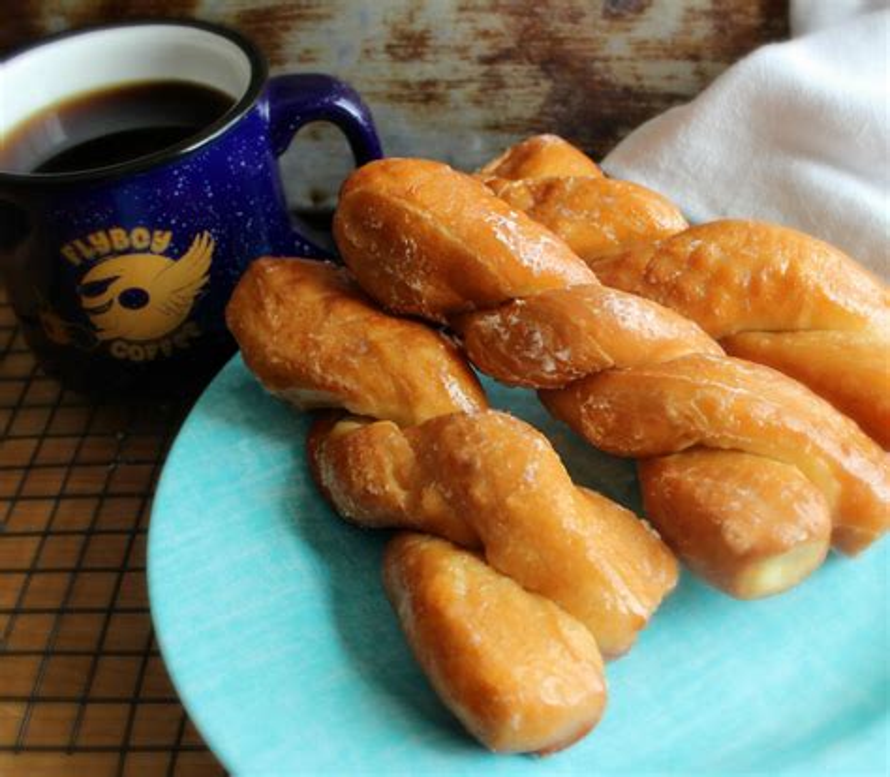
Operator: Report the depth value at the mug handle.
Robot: 20.9 inches.
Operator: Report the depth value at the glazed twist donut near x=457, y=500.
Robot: 17.1 inches.
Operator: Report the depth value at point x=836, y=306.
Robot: 18.0 inches.
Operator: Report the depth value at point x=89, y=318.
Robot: 20.2 inches.
